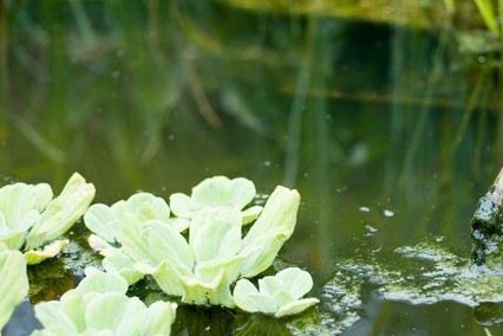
* **depth reading for the water lettuce rosette at (202, 243):** 87.7 centimetres
* **the algae on pole tip at (489, 231) observed depth:** 90.8 centimetres
* **farther from viewpoint the spot at (372, 259) vs the spot at (113, 188):** the spot at (113, 188)
* **the spot at (193, 267) distance from lens:** 88.3 centimetres
